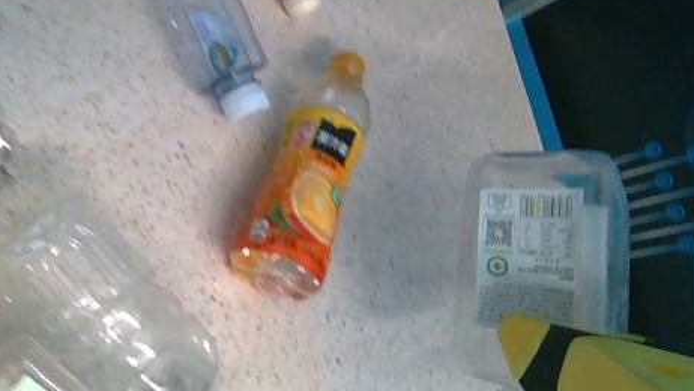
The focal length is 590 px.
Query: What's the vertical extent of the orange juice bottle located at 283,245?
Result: 6.2 centimetres
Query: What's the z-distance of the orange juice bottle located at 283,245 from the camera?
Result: 35.5 centimetres
